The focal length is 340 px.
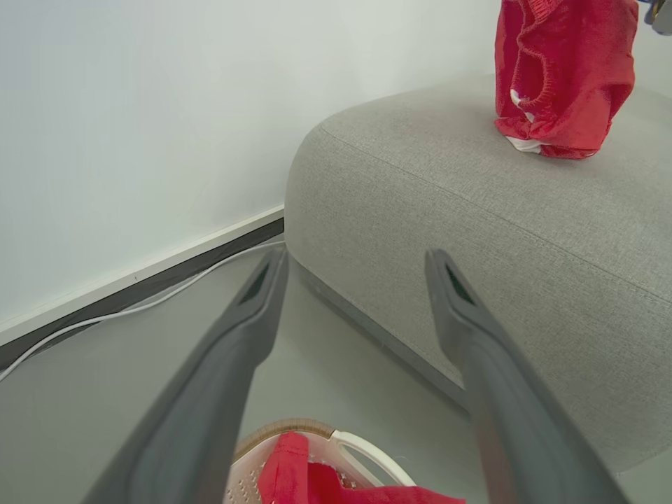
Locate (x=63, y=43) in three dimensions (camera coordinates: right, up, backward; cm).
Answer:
(-26.9, 20.6, -32.2)

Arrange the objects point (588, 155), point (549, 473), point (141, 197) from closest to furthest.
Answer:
point (549, 473)
point (588, 155)
point (141, 197)

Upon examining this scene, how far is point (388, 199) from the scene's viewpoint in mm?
376

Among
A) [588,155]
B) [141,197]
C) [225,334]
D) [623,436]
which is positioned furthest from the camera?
[141,197]

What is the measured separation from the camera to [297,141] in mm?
637

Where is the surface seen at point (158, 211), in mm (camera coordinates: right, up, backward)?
(-260, 60, -501)

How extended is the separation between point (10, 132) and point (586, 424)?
0.623 m

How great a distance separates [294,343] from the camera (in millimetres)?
527

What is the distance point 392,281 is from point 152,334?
0.356 m

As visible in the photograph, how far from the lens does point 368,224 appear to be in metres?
0.399

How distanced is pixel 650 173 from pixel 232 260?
0.622 meters

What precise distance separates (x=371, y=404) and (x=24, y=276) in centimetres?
46.5

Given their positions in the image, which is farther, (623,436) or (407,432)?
(407,432)

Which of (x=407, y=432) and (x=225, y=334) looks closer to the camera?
(x=225, y=334)

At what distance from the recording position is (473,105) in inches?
18.75

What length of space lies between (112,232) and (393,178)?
1.260 feet

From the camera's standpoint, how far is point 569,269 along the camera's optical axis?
0.289 meters

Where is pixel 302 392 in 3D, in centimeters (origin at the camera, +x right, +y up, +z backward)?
(-4.6, -19.1, -46.8)

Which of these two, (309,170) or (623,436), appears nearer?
(623,436)

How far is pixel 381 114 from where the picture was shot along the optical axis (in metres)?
0.444

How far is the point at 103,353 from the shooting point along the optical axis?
46.6 cm

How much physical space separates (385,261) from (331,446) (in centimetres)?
19.8

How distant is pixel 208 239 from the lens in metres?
0.590
